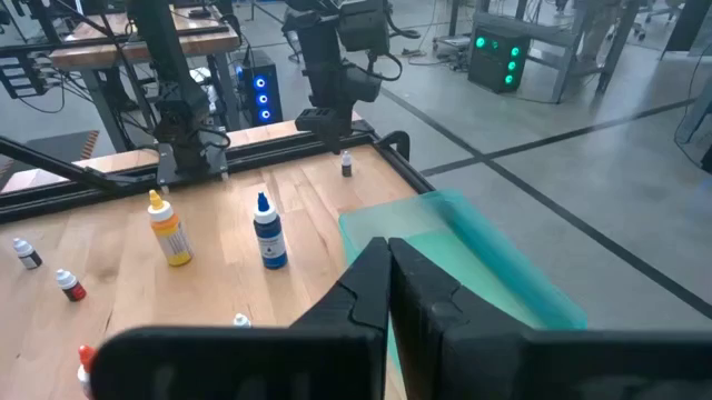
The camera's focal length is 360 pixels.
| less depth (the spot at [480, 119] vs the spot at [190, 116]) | the spot at [190, 116] |
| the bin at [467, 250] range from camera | 51.8 centimetres |
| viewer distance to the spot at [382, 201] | 62.1 centimetres |
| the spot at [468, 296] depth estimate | 7.0 centimetres |
